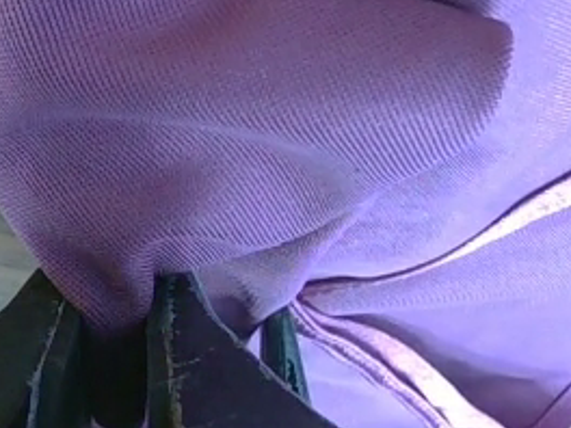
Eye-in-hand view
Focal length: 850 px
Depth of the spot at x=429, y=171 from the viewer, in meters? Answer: Roughly 0.146 meters.
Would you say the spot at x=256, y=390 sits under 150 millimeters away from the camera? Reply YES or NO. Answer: YES
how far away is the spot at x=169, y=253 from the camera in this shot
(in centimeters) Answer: Maybe 12.0 centimeters.
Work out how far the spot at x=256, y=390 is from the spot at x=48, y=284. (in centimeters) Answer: They're about 4.2 centimeters apart.
